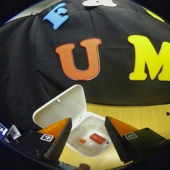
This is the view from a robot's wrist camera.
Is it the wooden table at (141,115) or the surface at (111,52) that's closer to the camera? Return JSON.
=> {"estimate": "surface at (111,52)"}
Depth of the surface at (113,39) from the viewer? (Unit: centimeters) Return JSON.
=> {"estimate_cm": 29.9}
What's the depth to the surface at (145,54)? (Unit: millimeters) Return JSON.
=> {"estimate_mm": 262}
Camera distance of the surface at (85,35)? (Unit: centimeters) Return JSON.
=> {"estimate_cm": 34.0}
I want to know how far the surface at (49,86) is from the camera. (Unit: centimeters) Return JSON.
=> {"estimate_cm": 62.2}
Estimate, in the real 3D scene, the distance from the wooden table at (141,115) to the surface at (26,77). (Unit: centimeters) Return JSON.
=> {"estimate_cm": 120.0}
